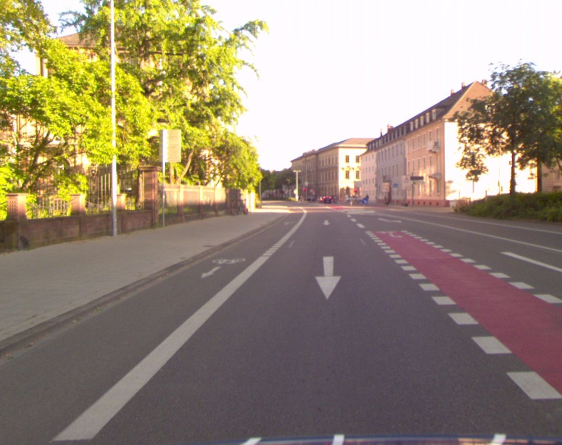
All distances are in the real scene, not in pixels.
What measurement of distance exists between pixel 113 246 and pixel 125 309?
27.6 ft

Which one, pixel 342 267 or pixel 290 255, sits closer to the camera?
pixel 342 267

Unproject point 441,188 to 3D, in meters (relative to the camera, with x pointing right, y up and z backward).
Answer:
(21.30, 4.48, -60.06)

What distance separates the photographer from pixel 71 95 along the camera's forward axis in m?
17.0

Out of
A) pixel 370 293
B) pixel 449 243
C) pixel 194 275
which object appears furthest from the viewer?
pixel 449 243

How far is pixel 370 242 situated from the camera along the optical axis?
1607cm

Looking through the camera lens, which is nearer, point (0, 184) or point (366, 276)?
point (366, 276)

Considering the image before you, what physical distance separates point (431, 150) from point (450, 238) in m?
48.4

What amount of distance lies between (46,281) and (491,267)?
8952mm

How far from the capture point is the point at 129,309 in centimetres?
764

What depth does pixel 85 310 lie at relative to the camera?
7400 millimetres

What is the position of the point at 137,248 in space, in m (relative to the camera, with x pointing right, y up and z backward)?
(-4.16, -0.74, -14.95)

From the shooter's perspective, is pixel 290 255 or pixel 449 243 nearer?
pixel 290 255

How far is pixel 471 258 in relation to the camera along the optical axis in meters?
11.3

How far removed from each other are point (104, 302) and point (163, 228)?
15154 millimetres

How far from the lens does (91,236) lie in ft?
55.6

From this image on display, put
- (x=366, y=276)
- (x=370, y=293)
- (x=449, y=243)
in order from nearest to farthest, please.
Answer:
(x=370, y=293) < (x=366, y=276) < (x=449, y=243)

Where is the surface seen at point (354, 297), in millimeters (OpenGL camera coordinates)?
(1217, -1187, -7626)

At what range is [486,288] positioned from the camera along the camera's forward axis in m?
7.86

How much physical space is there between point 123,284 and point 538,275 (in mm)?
7915

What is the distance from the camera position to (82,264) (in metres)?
11.8

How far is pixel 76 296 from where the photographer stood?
327 inches

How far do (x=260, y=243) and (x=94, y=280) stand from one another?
8.05 m
